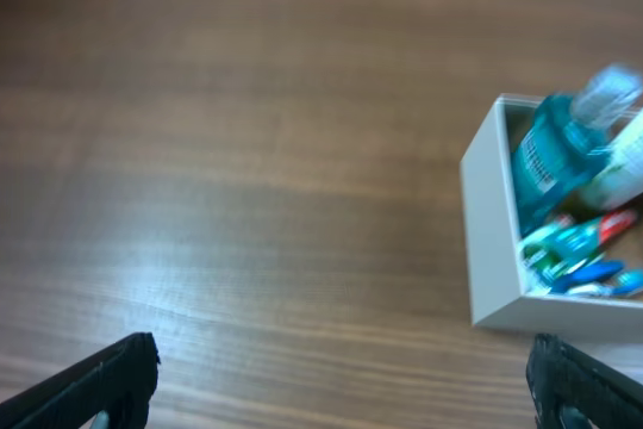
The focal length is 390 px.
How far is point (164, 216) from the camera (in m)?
0.39
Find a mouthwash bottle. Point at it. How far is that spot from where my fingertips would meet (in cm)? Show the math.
Where the fingertips would meet: at (340, 352), depth ≈ 9.5 cm
Mouthwash bottle: at (562, 154), depth ≈ 30.1 cm
Forward = object depth - fingertip depth = 30.1 - 9.5 = 20.6 cm
Right of the fingertips ≈ 17.2 cm
Down from the fingertips ≈ -8.2 cm
Straight-line distance = √(forward² + right² + down²) = √(20.6² + 17.2² + (-8.2)²) = 28.1 cm
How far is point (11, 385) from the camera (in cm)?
31.2
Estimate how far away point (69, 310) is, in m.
0.34
